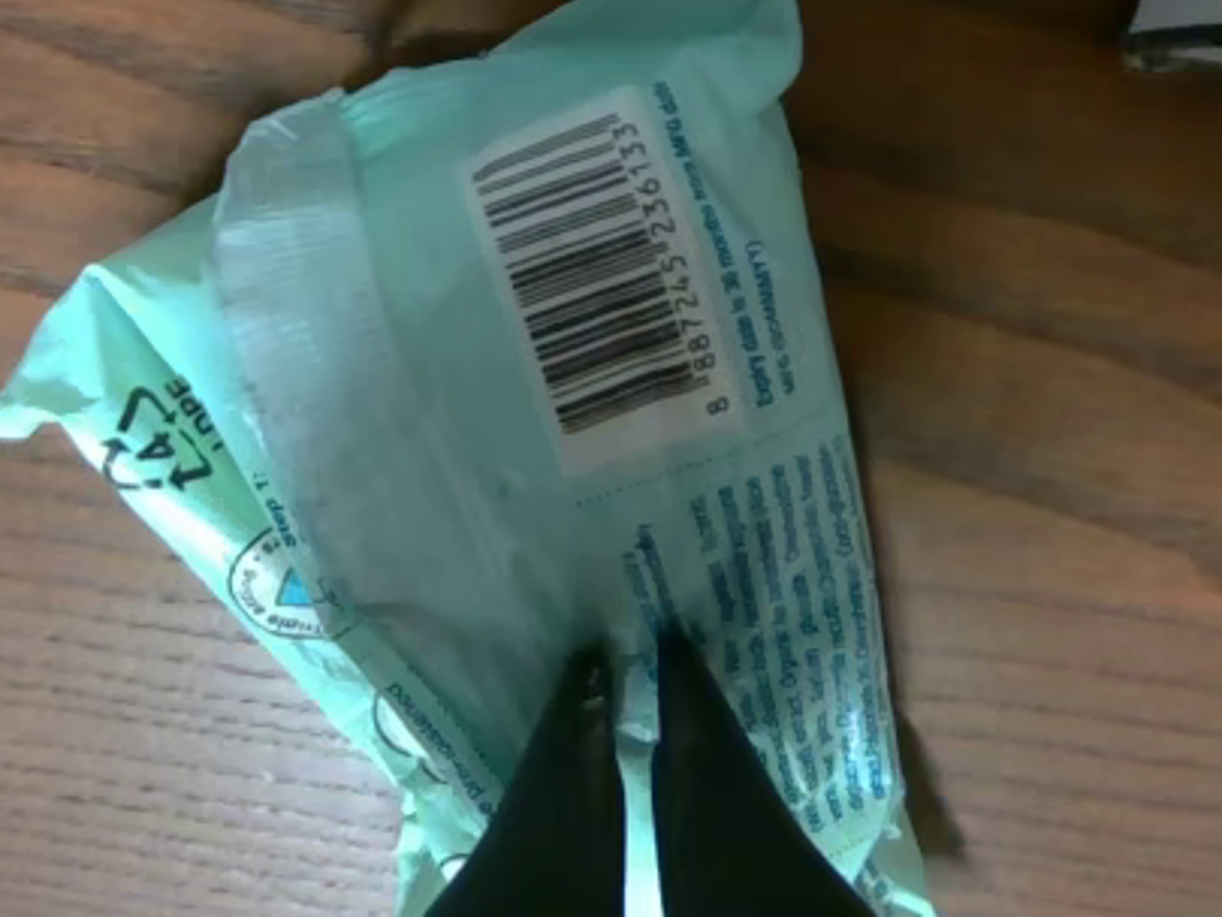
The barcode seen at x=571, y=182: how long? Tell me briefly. close to 3.0 cm
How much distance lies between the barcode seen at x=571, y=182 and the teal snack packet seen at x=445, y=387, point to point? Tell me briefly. I'd say 2.1 cm.
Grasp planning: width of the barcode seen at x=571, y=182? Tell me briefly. About 1.7 cm.
